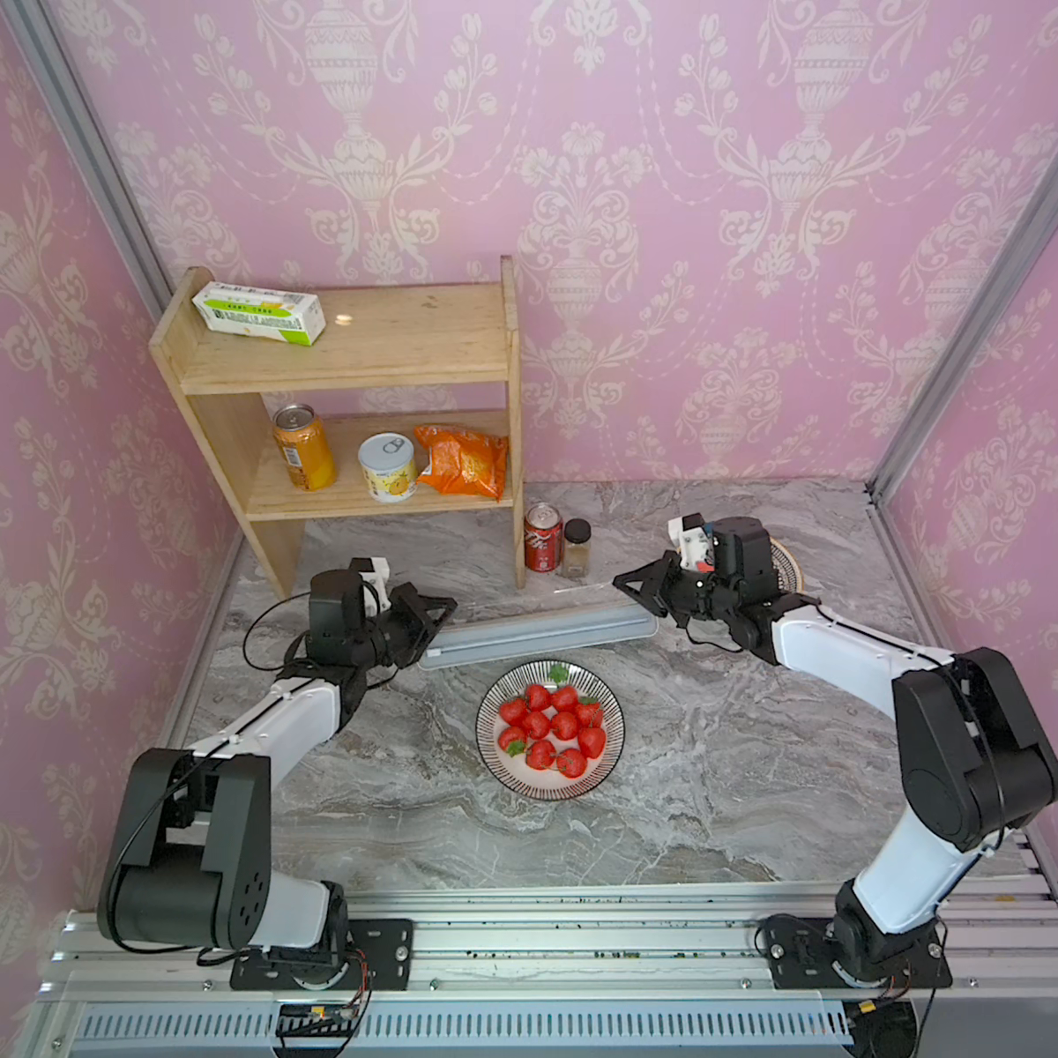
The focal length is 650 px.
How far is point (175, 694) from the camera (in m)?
1.024
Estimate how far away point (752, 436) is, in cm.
117.8
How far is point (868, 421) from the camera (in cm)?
115.4
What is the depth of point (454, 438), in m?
0.901
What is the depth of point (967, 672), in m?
0.525
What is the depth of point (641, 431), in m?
1.167
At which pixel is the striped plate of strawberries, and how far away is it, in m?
(516, 774), 0.872 m
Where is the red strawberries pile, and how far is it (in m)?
(563, 728), 0.893 m
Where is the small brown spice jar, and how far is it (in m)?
(577, 532), 1.038 m
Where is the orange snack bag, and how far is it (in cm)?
(459, 463), 90.0 cm
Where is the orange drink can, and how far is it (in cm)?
(306, 443), 85.0 cm
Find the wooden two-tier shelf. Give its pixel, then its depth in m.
(221, 394), 0.741 m
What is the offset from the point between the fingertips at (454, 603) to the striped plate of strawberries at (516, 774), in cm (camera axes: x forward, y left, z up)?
-2.1, -8.5, -22.6
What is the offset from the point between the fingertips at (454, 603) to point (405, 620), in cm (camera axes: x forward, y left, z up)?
-9.2, 4.9, -1.3
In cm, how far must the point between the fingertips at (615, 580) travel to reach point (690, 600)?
13.1
